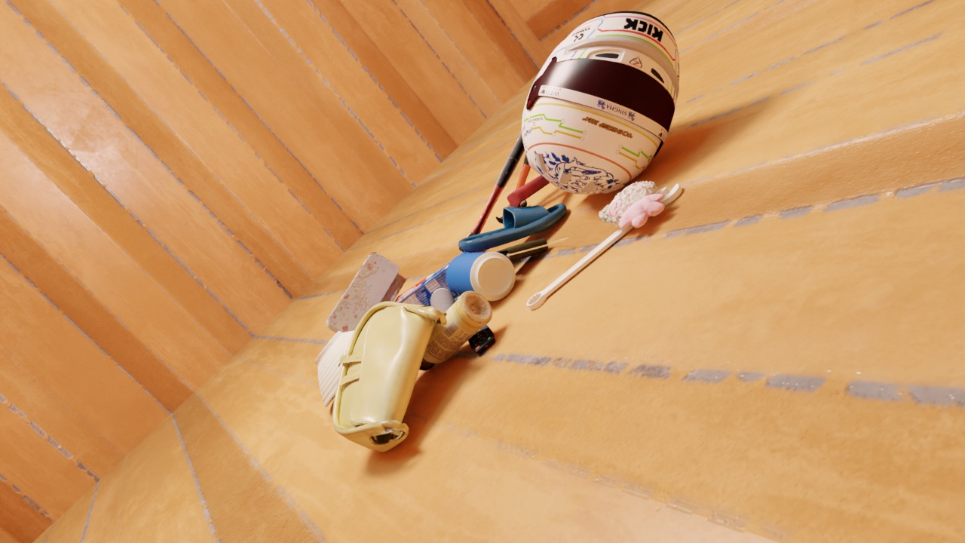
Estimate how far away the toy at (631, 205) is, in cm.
96.3
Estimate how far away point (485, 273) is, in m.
1.131
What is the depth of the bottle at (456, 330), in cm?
104.3
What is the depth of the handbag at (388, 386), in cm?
97.8
